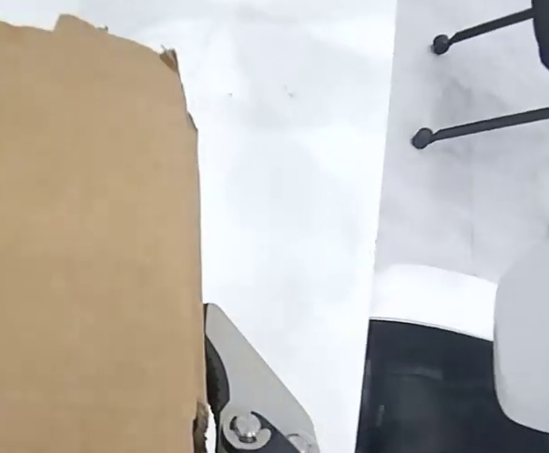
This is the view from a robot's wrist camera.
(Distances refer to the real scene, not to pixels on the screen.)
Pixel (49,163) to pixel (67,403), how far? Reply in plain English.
The distance is about 45 millimeters.
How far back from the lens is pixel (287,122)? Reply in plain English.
Roughly 382 millimeters from the viewpoint.
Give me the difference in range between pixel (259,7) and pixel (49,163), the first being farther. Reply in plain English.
By about 349 millimeters.
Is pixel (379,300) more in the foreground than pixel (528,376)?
No.
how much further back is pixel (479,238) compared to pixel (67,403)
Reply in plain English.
Roughly 1406 millimeters.
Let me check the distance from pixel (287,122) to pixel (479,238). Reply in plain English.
Estimated: 1244 millimeters.
